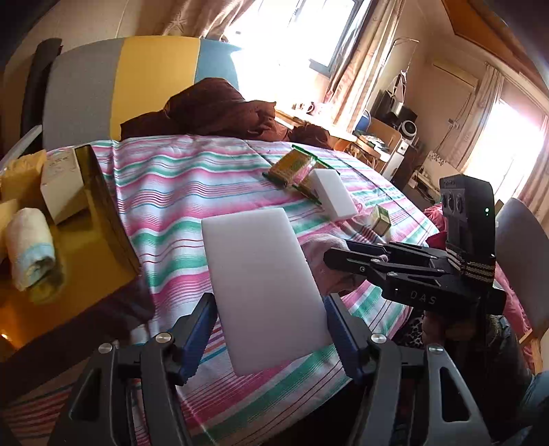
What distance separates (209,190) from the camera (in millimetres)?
293

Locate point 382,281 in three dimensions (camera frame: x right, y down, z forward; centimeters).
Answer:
(8.1, 3.0, 13.6)

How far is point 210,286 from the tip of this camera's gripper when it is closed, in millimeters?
73

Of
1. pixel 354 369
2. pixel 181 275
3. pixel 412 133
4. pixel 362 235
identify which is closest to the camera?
pixel 354 369

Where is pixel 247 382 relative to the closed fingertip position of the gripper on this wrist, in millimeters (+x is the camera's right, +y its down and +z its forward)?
(-17, 72, 0)

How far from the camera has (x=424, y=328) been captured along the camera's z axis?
0.510 feet

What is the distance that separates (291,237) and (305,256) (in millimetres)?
75

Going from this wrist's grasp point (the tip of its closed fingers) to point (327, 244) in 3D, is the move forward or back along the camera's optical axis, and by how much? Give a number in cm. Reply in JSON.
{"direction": "forward", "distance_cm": 6.4}

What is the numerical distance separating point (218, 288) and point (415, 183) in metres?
2.941

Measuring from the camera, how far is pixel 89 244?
0.157m

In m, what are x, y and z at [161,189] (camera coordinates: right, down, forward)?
(-0.148, -0.069, 0.256)

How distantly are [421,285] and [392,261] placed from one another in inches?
3.27

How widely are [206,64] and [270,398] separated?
1.156 metres

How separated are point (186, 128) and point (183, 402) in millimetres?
548

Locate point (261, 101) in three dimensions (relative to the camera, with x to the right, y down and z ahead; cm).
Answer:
(-2.2, -35.3, 45.2)

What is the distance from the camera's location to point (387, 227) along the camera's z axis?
0.353 m

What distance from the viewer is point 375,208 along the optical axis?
15.48 inches

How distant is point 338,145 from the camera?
1.339 m

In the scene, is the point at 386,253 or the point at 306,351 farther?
the point at 386,253

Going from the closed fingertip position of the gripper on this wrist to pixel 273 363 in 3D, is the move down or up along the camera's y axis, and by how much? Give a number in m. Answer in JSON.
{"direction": "down", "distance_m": 0.027}

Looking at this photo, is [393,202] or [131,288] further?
[393,202]

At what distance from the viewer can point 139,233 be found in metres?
0.182

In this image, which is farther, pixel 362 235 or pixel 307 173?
pixel 307 173

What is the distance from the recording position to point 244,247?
12.2 centimetres

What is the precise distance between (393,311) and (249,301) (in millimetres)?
228

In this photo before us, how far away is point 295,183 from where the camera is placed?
377 mm

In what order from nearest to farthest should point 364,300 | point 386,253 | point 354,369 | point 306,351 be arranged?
point 354,369
point 306,351
point 386,253
point 364,300
